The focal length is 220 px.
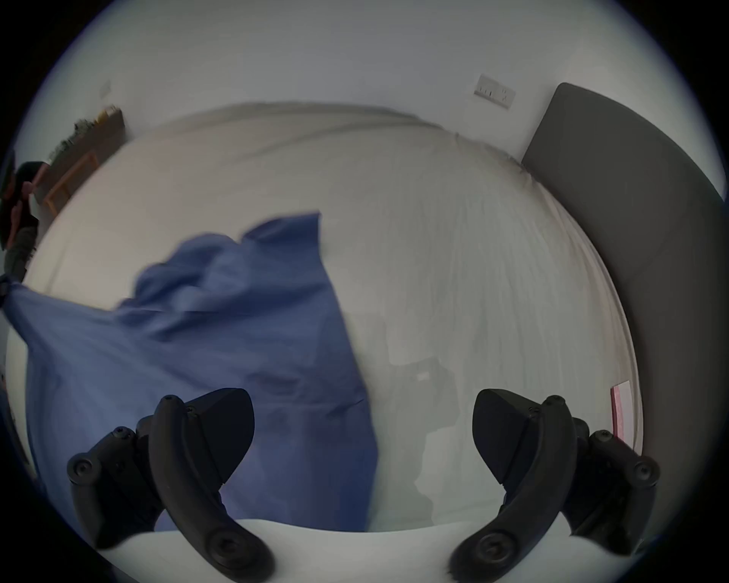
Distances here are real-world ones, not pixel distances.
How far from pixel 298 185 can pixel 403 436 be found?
324 millimetres

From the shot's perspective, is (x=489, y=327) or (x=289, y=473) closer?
(x=289, y=473)

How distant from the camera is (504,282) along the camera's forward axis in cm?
24.3

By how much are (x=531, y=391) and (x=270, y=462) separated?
250 millimetres

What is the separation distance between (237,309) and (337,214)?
0.162 m

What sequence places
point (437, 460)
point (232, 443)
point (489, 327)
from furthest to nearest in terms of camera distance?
1. point (489, 327)
2. point (437, 460)
3. point (232, 443)

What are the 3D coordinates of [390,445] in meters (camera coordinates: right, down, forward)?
(0.019, 0.113, 0.133)

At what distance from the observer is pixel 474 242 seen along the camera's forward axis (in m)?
0.273

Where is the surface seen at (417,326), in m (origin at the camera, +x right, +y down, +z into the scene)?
(0.048, 0.031, 0.190)

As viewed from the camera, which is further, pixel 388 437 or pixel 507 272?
pixel 507 272

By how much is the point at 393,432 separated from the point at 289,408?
3.07 inches

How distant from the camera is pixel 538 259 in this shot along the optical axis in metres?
0.295

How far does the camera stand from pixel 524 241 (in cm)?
31.2

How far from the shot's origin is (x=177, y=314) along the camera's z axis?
0.451 ft

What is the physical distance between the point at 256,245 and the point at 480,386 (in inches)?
9.62

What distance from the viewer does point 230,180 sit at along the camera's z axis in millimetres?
270

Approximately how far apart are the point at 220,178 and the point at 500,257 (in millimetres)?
453

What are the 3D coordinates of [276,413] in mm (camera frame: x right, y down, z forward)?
(-62, 85, 127)

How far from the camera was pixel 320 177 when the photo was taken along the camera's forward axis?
29.6 centimetres

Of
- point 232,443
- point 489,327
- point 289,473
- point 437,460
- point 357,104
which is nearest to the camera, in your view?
point 232,443

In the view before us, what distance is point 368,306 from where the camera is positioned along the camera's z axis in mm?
192

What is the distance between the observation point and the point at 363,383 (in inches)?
6.10
